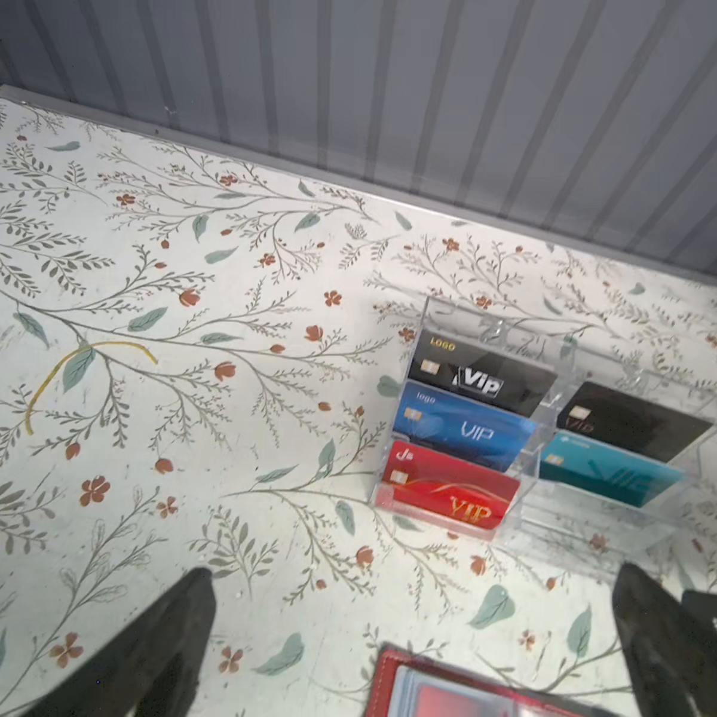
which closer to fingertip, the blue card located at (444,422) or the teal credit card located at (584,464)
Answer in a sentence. Go with the blue card.
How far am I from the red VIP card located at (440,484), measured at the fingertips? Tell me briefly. About 6.9 inches from the red VIP card located at (440,484).
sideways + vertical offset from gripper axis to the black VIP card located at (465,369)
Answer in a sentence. The sideways and vertical offset from the gripper's axis to the black VIP card located at (465,369) is 1.4 inches right and 1.3 inches down.
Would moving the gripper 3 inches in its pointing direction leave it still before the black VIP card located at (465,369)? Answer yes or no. yes
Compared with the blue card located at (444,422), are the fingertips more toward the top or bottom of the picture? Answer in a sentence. The fingertips are nearer the bottom of the picture than the blue card located at (444,422).
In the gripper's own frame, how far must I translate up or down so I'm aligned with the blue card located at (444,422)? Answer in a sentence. The up/down offset of the blue card located at (444,422) from the tool axis, in the gripper frame, is 2.6 inches down.
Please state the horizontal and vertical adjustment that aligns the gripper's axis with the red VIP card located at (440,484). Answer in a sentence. The alignment correction needed for the red VIP card located at (440,484) in the tool frame is 0.8 inches right and 3.9 inches down.
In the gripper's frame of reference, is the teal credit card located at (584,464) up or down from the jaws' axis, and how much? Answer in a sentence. For the arm to point straight at the teal credit card located at (584,464), its up/down shift in the gripper's frame is 3.5 inches down.
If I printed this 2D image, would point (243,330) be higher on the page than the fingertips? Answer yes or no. Yes.
